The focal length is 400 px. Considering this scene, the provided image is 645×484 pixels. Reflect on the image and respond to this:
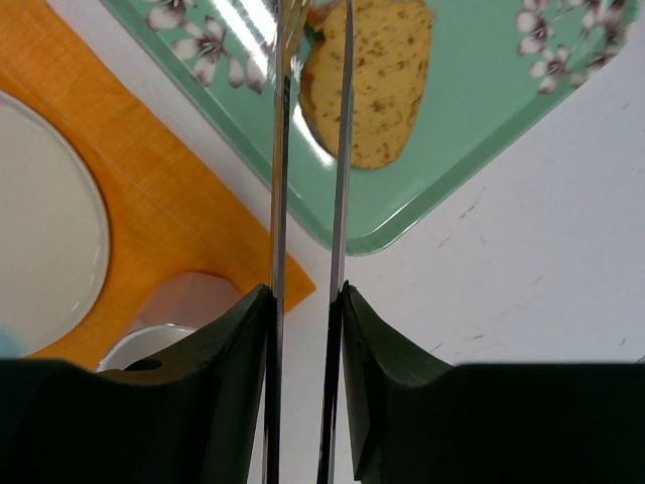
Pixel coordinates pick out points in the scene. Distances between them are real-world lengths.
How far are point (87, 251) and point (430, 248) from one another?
0.272 meters

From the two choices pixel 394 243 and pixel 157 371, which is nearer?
pixel 157 371

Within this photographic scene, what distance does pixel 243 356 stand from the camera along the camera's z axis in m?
0.094

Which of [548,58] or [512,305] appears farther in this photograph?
[512,305]

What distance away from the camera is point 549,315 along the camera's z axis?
38.8cm

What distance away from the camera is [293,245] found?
12.63 inches

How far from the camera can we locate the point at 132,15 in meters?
0.254

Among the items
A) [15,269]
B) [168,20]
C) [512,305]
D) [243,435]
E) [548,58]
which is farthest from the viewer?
[512,305]

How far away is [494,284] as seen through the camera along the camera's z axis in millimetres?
366

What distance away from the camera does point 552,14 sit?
29.7 centimetres

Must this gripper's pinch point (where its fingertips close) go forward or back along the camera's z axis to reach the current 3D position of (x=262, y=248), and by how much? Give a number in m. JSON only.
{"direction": "forward", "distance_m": 0.161}

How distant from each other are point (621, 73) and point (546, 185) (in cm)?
10.5

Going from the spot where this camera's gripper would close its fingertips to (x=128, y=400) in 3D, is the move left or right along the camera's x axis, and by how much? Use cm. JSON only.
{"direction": "left", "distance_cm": 1.6}

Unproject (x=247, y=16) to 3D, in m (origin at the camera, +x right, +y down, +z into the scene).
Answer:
(-0.051, -0.156, 0.264)

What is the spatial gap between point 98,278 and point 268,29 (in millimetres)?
216

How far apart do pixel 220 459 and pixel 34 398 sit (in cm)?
5.3

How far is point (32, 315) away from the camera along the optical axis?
0.293 meters

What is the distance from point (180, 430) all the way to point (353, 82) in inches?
9.93

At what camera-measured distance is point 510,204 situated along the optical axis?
344 millimetres

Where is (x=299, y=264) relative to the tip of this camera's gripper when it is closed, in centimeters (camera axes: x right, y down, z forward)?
(-1.3, -0.3, 17.6)

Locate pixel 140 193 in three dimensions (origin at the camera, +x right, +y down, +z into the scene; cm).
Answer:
(-13.1, -4.0, 28.3)

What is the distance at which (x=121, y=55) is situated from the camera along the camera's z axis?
0.859ft

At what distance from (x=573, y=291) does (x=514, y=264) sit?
7.8 centimetres

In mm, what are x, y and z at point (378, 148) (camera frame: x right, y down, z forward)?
(40, -71, 282)

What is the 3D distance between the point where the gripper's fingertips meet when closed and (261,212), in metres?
0.170

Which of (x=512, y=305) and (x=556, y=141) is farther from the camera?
(x=512, y=305)

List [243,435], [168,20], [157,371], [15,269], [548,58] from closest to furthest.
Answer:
[157,371], [243,435], [168,20], [15,269], [548,58]
